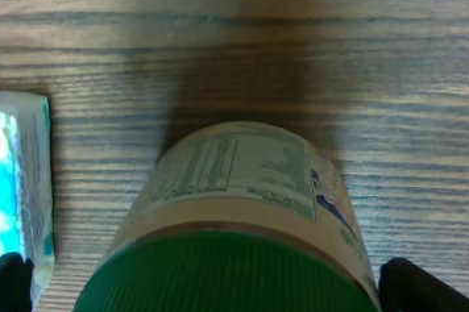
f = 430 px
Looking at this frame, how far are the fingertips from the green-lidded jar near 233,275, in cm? 2.9 cm.
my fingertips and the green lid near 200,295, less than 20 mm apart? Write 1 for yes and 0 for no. 0
